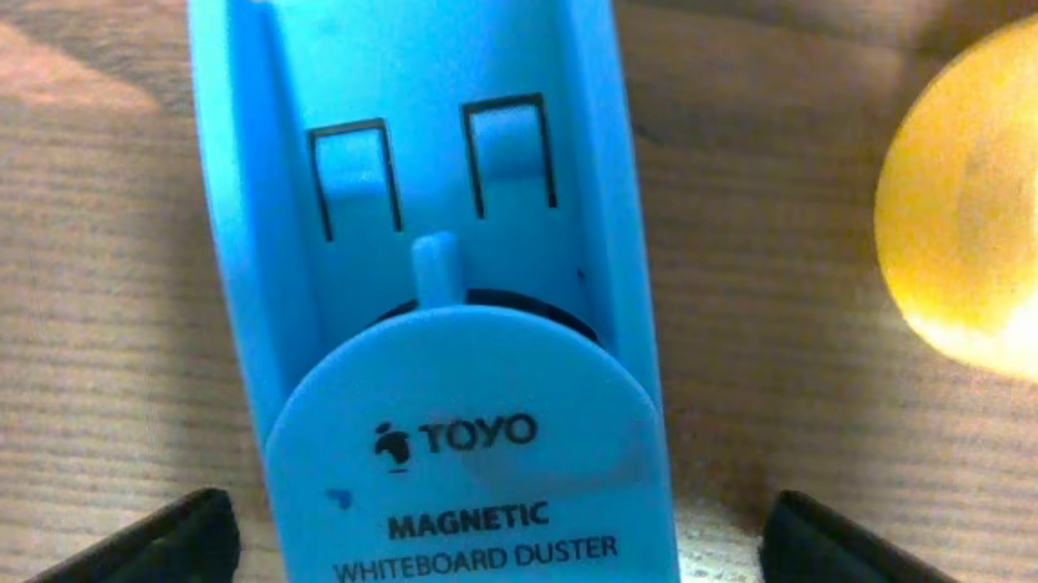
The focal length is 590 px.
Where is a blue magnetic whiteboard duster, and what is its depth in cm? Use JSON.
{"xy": [421, 161], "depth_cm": 8.3}
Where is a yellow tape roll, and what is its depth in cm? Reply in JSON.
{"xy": [970, 242], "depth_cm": 7.9}
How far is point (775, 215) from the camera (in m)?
0.09
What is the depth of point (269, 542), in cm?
10.3
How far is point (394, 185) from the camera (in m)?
0.08
